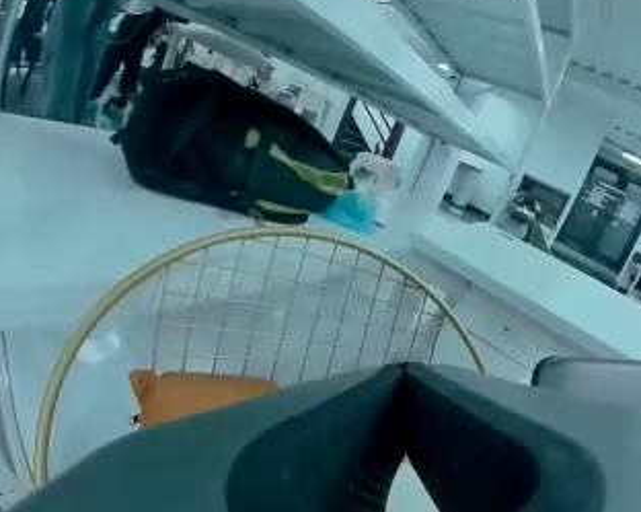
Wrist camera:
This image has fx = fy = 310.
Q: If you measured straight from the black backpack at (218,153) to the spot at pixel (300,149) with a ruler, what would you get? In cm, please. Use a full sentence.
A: Between the black backpack at (218,153) and the spot at pixel (300,149), the distance is 16.4 cm.
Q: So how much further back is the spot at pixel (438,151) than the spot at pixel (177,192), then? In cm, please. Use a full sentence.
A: The difference in camera distance, the spot at pixel (438,151) minus the spot at pixel (177,192), is 122.5 cm.
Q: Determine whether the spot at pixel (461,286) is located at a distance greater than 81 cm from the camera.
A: No
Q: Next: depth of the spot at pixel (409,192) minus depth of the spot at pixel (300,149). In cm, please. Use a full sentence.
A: The distance from the camera to the spot at pixel (409,192) exceeds that to the spot at pixel (300,149) by 132.9 cm.
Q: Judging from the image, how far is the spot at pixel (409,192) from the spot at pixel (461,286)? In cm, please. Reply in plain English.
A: Straight-line distance, the spot at pixel (409,192) to the spot at pixel (461,286): 156.3 cm.
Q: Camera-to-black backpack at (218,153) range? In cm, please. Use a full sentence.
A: The black backpack at (218,153) sits 48.0 cm from the camera.
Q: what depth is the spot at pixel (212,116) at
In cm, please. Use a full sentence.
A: The spot at pixel (212,116) appears at a camera distance of 45.9 cm.
